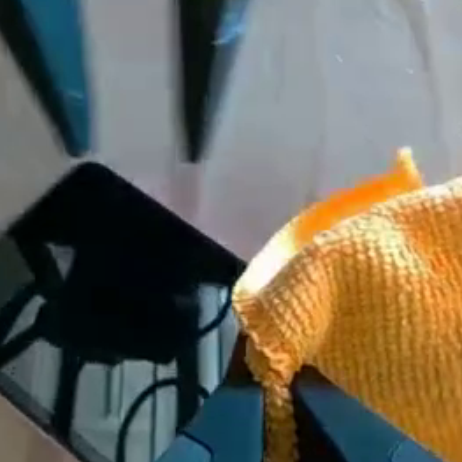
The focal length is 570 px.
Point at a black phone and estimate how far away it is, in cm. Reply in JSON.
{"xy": [85, 317], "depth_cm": 16.5}
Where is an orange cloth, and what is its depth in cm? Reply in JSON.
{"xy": [410, 292], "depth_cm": 10.0}
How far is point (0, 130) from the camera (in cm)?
19.1
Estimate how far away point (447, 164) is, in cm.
19.7
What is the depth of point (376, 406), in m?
0.101
